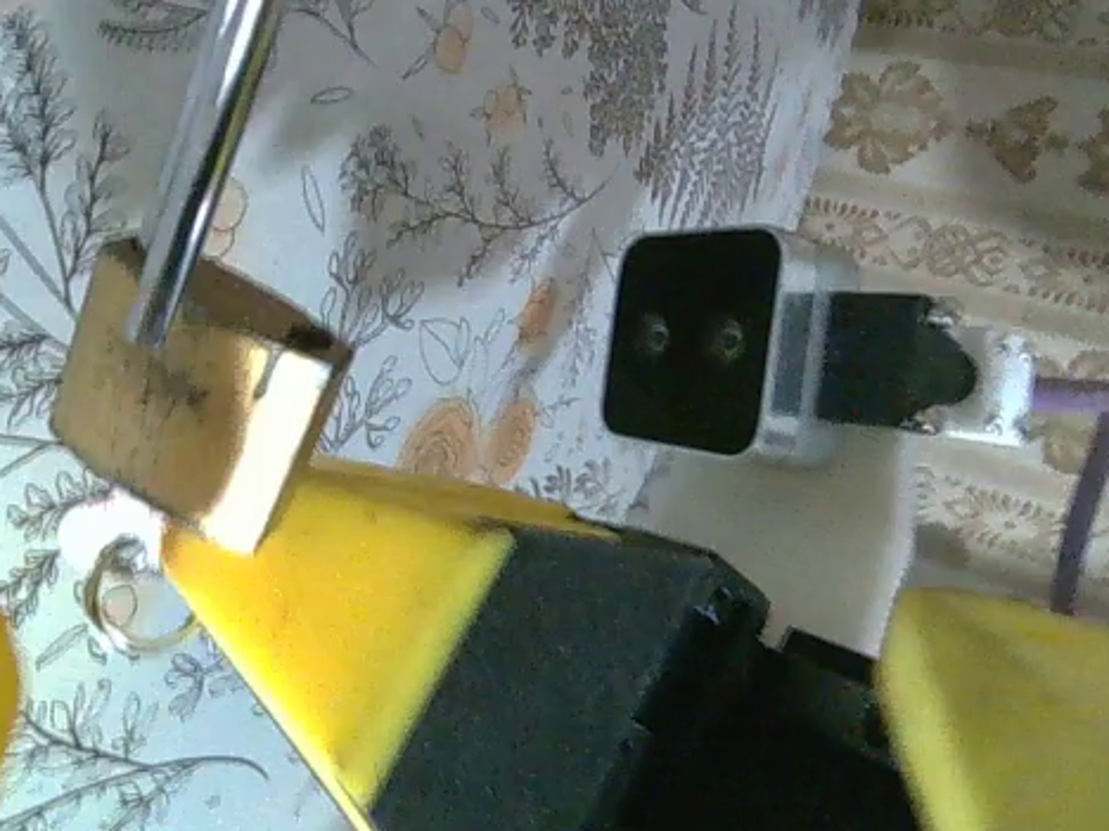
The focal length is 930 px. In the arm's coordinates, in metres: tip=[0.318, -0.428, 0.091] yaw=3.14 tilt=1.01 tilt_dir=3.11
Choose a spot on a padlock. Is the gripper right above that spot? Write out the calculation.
Padlock: at (200, 398)
Spot straight below the gripper: (236, 540)
Offset right in the image ≈ 0.002 m
Offset up in the image ≈ 0.017 m
Image right, in the arm's axes = (cos(yaw), sin(yaw)) = (cos(3.14), sin(3.14)) = (-1.000, 0.002)
Image up, in the arm's axes = (-sin(yaw), cos(yaw)) = (-0.002, -1.000)
Move = offset right × image right + offset up × image up = 0.002 × (-1.000, 0.002) + 0.017 × (-0.002, -1.000) = (-0.002, -0.017) m
Goal = tip + move = (0.318, -0.428) + (-0.002, -0.017) = (0.316, -0.445) m
Length of the move = √((-0.002)² + (-0.017)²) = 0.017 m
Lined up (within 0.02 m)? 0.017 < 0.02, so yes
